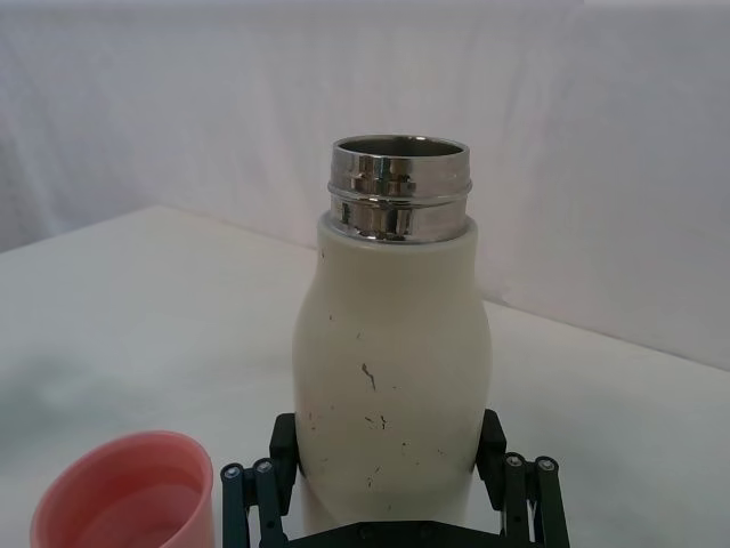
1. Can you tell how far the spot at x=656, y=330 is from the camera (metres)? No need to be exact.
The depth is 0.41 m.
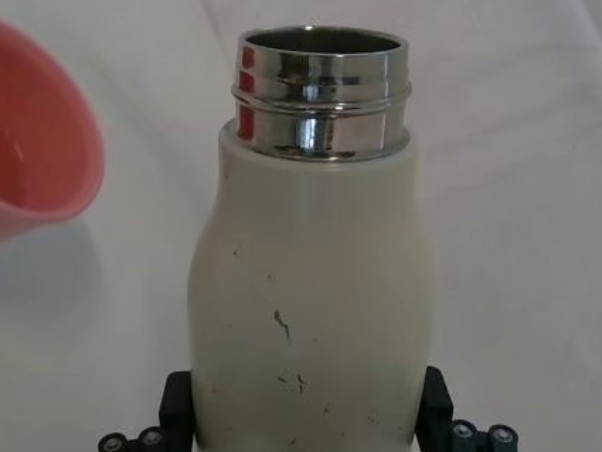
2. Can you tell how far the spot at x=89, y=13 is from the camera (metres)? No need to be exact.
The depth is 0.37 m.
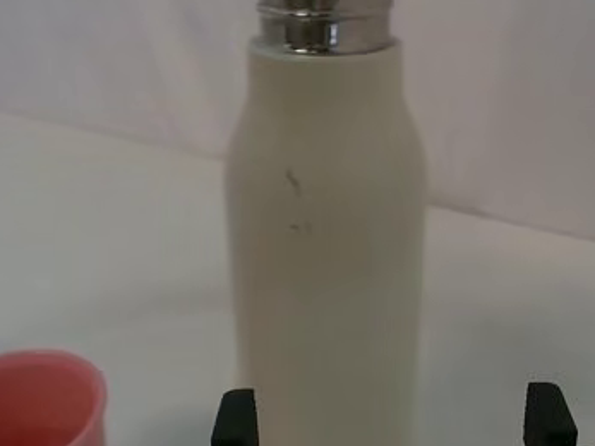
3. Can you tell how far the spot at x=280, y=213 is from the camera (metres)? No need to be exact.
The depth is 0.20 m.
